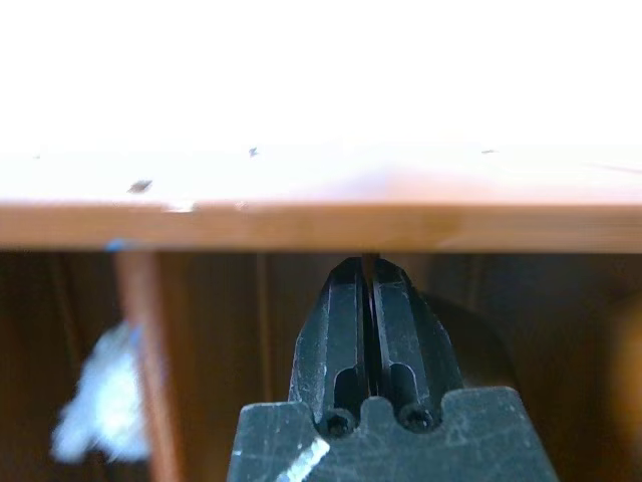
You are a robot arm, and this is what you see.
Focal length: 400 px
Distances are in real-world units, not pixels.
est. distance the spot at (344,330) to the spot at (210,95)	118 mm
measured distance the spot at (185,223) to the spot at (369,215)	43 mm
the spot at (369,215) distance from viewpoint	88 mm
